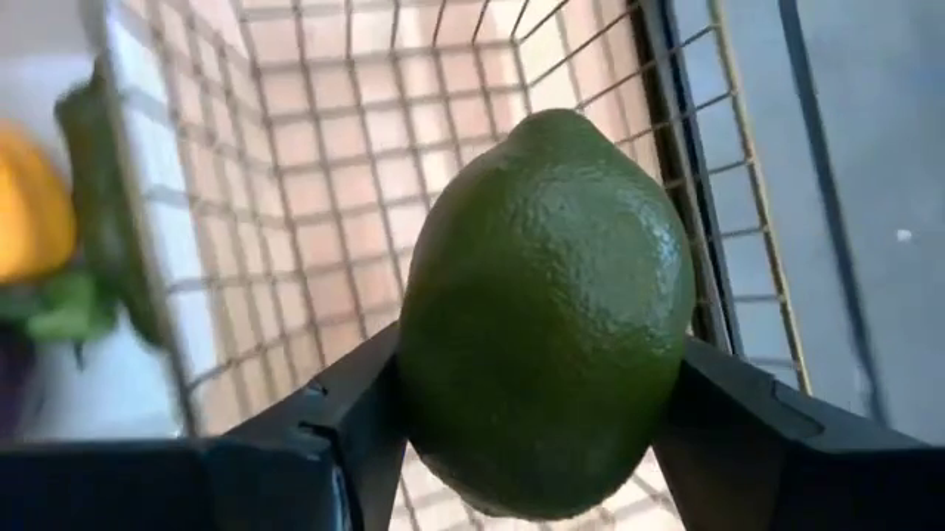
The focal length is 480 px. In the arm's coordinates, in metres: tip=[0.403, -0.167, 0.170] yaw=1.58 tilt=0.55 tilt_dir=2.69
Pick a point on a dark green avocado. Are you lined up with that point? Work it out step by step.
Dark green avocado: pixel (545, 319)
Going straight down, the gripper lands at: (519, 349)
Gap right in the image ≈ -0.011 m (measured parallel to the ground, though from here the point appears right of the landing spot)
Gap up in the image ≈ 0.006 m
Image right, in the arm's axes = (cos(yaw), sin(yaw)) = (cos(1.58), sin(1.58)) = (-0.009, 1.000)
Image up, in the arm's axes = (-sin(yaw), cos(yaw)) = (-1.000, -0.009)
Move = gap right * image right + gap up * image up = -0.011 * (-0.009, 1.000) + 0.006 * (-1.000, -0.009) = (-0.006, -0.011) m
New position = tip + move = (0.403, -0.167) + (-0.006, -0.011) = (0.397, -0.178) m
Length of the move = sqrt((-0.006)^2 + (-0.011)^2) = 0.013 m
Lined up (within 0.02 m)? 0.013 < 0.02, so yes
